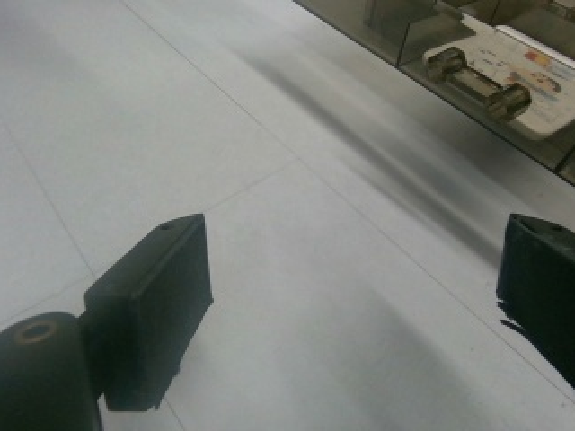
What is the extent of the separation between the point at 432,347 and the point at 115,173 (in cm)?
14.4

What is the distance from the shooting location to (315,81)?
0.705ft

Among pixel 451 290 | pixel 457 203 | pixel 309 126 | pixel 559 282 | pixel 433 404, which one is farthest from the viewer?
pixel 309 126

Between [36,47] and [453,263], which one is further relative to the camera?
[36,47]

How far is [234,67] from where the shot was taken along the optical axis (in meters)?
0.221

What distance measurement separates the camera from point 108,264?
0.480 feet

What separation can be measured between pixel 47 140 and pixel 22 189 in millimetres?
29

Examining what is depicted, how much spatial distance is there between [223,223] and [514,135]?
111mm

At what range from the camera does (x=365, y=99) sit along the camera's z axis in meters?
0.207

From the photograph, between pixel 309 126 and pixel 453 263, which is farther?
pixel 309 126

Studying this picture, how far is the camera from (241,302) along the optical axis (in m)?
0.137

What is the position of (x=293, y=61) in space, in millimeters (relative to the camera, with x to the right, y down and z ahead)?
(4, -89, 226)

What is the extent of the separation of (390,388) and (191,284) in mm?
74

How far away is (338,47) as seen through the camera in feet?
0.775

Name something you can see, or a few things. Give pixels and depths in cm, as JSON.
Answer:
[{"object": "short metal bar handle", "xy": [478, 83], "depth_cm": 12.3}]

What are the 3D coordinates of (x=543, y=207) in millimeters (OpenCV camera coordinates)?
(114, -4, 164)

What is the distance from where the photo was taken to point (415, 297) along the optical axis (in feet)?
0.454

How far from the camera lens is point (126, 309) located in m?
0.064
